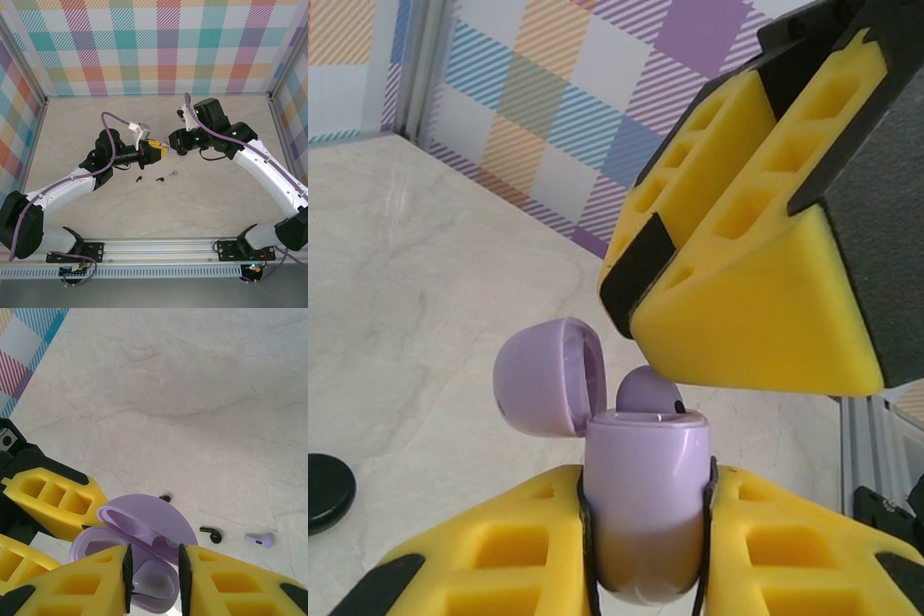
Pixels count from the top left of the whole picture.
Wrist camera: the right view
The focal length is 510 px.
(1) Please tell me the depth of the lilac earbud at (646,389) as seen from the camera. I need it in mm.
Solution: 91 millimetres
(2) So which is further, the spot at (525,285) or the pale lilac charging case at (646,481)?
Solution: the spot at (525,285)
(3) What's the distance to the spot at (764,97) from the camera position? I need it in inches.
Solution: 4.3 inches
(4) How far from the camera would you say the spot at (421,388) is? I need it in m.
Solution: 0.405 metres
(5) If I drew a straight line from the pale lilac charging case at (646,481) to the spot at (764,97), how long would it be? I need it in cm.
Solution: 8.5 centimetres
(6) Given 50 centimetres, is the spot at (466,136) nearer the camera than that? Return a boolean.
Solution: false
